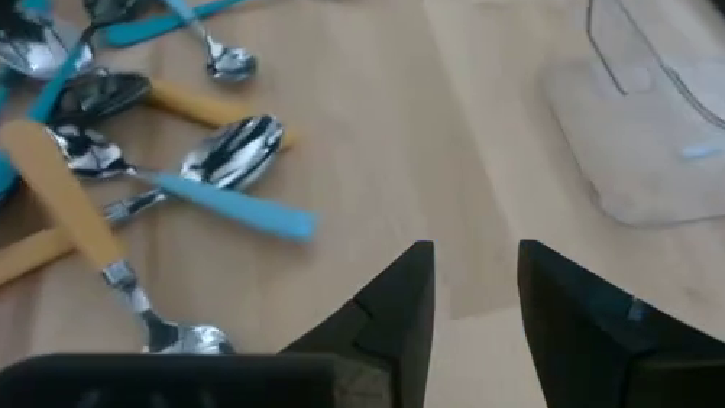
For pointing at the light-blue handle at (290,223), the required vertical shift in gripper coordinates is down.
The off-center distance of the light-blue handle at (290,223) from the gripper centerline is 8.0 cm to the left.
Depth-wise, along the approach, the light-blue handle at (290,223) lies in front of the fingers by 11.5 cm.
